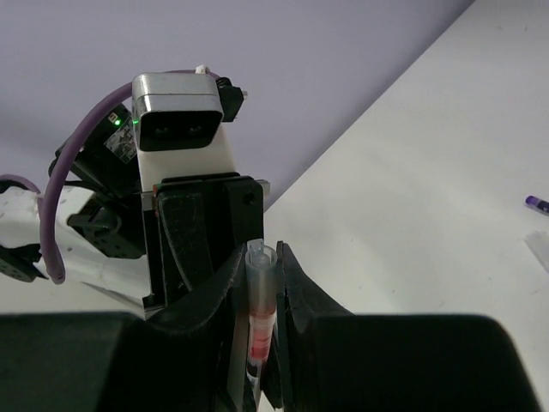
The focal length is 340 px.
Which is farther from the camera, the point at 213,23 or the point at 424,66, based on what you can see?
the point at 424,66

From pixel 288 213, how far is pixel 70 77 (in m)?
0.43

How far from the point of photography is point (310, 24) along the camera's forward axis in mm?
616

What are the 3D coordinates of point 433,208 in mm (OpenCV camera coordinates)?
(194, 0, 416)

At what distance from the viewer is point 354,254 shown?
463mm

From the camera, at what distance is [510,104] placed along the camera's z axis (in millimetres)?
426

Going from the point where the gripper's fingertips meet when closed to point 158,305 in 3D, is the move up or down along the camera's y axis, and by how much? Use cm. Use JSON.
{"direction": "down", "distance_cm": 4.3}

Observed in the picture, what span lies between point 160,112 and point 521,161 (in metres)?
0.39

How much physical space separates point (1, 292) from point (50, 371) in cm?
85.7

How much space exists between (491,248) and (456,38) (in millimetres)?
449

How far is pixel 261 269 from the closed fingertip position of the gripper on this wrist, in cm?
2.7

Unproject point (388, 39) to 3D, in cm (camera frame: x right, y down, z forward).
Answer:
(21.9, -32.9, 65.7)

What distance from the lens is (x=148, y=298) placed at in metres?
0.22

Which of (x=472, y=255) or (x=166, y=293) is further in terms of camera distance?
(x=472, y=255)

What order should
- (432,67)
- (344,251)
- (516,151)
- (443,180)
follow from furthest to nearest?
1. (432,67)
2. (344,251)
3. (443,180)
4. (516,151)

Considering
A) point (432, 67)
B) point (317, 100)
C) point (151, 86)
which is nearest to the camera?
point (151, 86)

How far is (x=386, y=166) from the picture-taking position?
0.53 m

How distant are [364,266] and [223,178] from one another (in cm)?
29.0

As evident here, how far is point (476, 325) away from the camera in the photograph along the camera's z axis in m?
0.03

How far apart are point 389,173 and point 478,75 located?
0.645 ft

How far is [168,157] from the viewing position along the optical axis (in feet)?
0.64

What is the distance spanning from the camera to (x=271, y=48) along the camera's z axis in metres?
0.62

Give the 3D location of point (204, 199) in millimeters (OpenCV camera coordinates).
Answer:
(-41, -5, 193)

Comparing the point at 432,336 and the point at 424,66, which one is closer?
the point at 432,336

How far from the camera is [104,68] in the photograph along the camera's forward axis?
0.56m

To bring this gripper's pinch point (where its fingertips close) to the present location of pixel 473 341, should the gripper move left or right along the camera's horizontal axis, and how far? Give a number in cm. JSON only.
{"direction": "right", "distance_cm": 2.4}

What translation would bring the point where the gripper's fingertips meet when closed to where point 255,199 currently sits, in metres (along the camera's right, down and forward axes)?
(-0.007, -0.024, 0.048)
